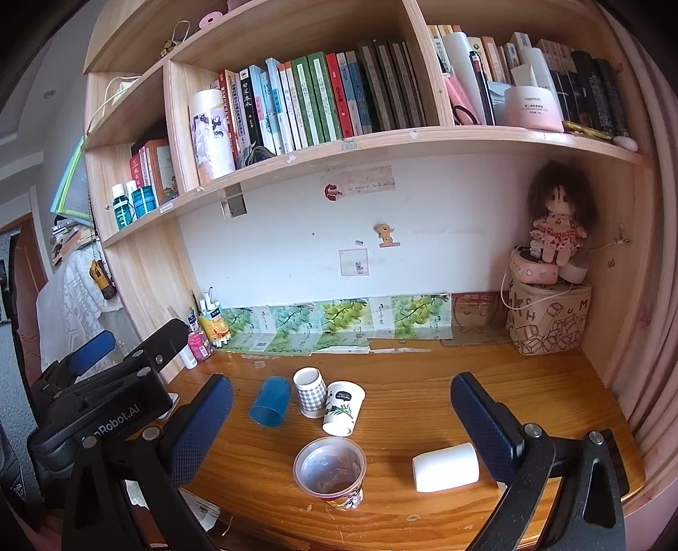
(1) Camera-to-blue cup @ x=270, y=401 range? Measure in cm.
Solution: 46.5
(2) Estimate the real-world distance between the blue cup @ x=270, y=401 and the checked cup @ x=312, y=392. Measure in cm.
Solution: 8.7
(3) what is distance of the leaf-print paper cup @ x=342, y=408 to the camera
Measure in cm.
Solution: 42.0
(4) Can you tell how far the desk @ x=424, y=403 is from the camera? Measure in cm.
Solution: 45.9
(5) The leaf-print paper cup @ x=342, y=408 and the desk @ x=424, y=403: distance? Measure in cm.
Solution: 16.2
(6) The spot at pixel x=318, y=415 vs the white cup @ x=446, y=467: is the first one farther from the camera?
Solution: yes
